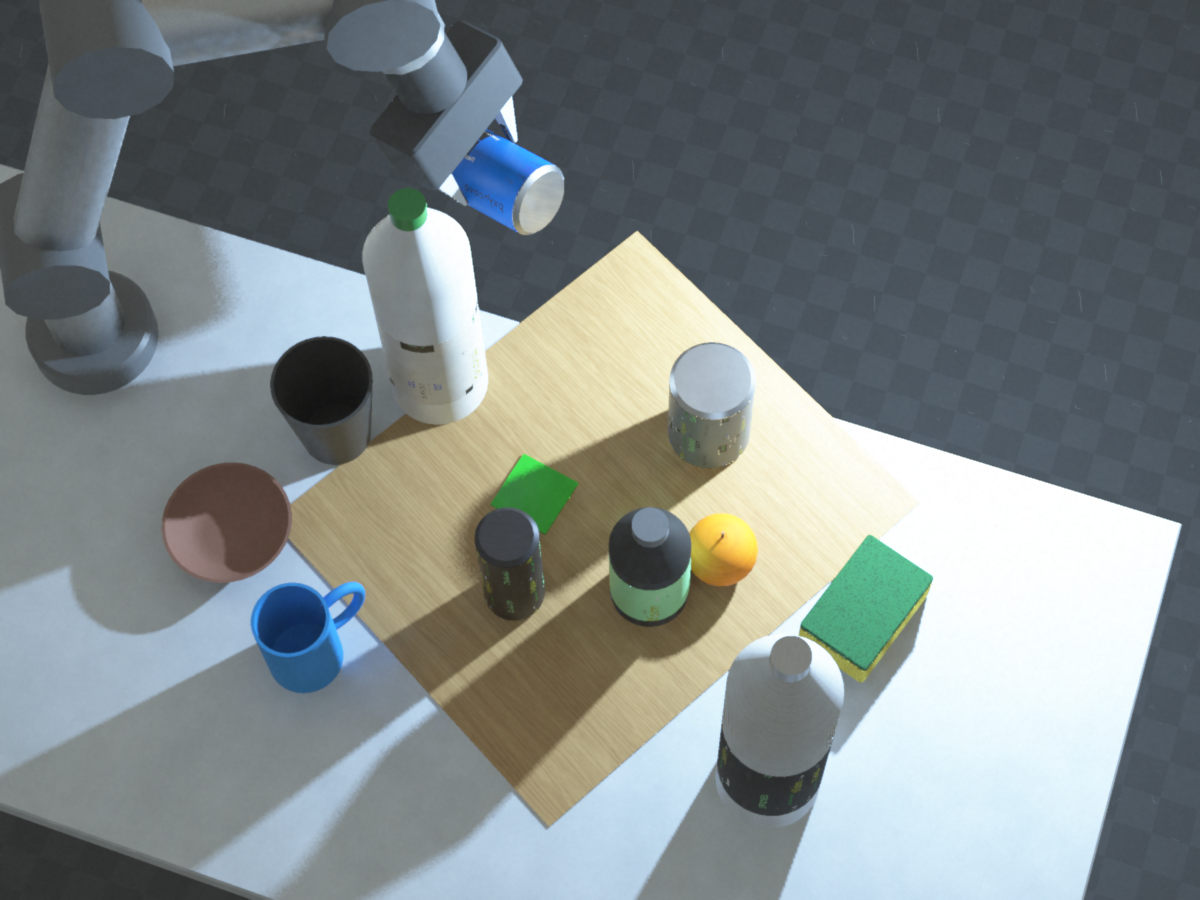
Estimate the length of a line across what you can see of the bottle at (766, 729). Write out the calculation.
Real span ≈ 8.4 cm
Opposite edges: (721, 724), (832, 738)
Span in the image = √((832 − 721)² + (738 − 724)²) = 112 px
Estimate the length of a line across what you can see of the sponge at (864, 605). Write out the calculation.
Real span ≈ 7.1 cm
Opposite edges: (832, 581), (899, 632)
Span in the image = √((899 − 832)² + (632 − 581)²) = 84 px
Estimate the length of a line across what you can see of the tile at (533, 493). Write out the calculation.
Real span ≈ 5.6 cm
Opposite edges: (508, 477), (560, 510)
Span in the image = √((560 − 508)² + (510 − 477)²) = 62 px
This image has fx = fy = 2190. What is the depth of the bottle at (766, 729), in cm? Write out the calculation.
Depth = focal length × real span / span in the image = 2190 × 8.4 / 112 = 164.2 cm
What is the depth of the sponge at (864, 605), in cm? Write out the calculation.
Depth = focal length × real span / span in the image = 2190 × 7.1 / 84 = 185.1 cm
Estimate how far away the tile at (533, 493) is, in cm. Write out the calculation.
Depth = focal length × real span / span in the image = 2190 × 5.6 / 62 = 197.8 cm
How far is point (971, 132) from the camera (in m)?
2.826
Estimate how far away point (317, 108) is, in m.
2.857
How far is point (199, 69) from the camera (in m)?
2.885
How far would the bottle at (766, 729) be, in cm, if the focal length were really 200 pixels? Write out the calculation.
Depth = focal length × real span / span in the image = 200 × 8.4 / 112 = 15.0 cm
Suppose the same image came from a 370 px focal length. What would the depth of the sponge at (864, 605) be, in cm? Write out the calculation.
Depth = focal length × real span / span in the image = 370 × 7.1 / 84 = 31.3 cm
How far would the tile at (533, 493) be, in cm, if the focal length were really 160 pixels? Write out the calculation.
Depth = focal length × real span / span in the image = 160 × 5.6 / 62 = 14.5 cm
